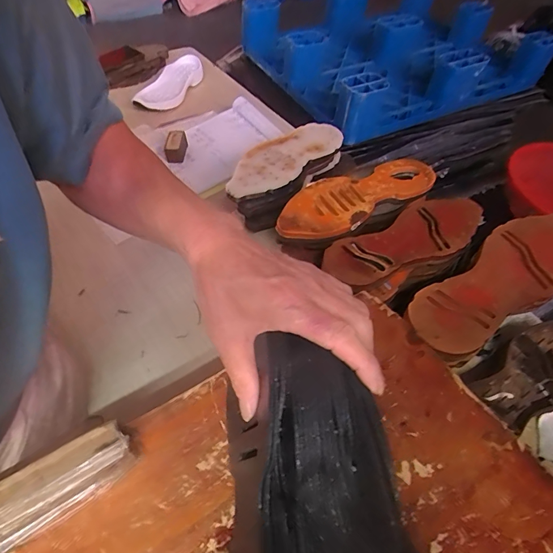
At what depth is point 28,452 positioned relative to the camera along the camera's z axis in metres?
0.36

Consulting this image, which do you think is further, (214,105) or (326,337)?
(214,105)

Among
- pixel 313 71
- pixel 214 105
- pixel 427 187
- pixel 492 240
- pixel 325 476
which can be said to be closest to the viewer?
pixel 325 476

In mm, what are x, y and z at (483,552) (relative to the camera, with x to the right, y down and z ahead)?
(148, 198, 277)

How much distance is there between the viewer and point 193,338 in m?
0.59

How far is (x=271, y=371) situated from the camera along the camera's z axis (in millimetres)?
262

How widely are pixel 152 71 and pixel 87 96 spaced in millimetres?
912

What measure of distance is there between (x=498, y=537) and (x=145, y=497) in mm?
263

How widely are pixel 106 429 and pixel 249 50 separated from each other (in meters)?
1.26

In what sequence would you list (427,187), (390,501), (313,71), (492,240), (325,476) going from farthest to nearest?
1. (313,71)
2. (427,187)
3. (492,240)
4. (325,476)
5. (390,501)

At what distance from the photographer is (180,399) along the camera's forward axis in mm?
340

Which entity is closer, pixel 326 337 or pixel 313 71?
pixel 326 337

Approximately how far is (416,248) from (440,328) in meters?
0.13

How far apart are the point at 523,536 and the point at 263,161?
59.9 centimetres

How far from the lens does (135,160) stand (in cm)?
35.2

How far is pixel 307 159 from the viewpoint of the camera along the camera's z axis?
0.70 metres

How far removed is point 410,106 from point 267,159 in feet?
2.23

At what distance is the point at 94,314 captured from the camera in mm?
608

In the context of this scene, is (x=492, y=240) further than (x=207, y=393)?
Yes

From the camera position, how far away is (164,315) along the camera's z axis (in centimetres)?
61.2

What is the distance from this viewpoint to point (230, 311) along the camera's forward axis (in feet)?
0.88

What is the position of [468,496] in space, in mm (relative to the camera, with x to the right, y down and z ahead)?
(149, 170, 299)

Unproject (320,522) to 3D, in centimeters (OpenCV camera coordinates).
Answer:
(2.7, 14.9, 23.3)
